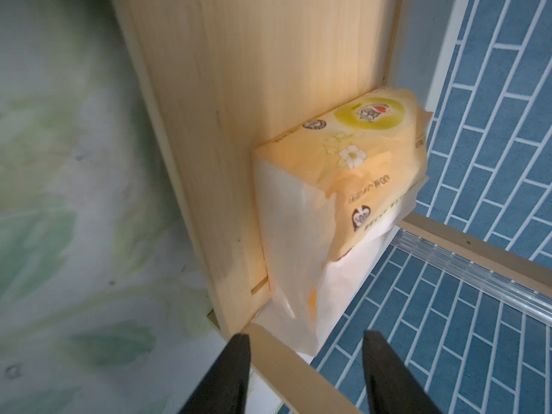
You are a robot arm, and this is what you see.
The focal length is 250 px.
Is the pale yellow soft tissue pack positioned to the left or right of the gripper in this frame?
right

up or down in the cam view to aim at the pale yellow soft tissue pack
up

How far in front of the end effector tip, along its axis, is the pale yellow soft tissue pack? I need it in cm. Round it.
3

